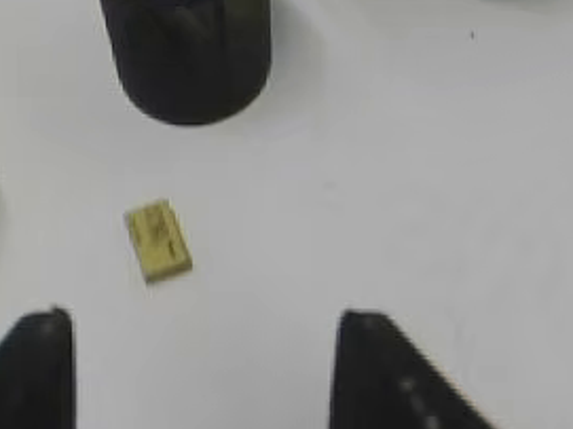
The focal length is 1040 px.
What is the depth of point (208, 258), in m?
0.459
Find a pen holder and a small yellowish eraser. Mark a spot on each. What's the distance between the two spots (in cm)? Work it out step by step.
Pen holder: pixel (191, 56), depth: about 45.1 cm
Small yellowish eraser: pixel (155, 229), depth: about 45.7 cm
Offset across the image: about 7.8 cm
Depth offset = 45.7 - 45.1 = 0.6 cm
Straight-line distance = sqrt(offset across the image^2 + depth offset^2) = sqrt(7.8^2 + 0.6^2) = 7.8 cm
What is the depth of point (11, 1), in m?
0.546
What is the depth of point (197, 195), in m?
0.475
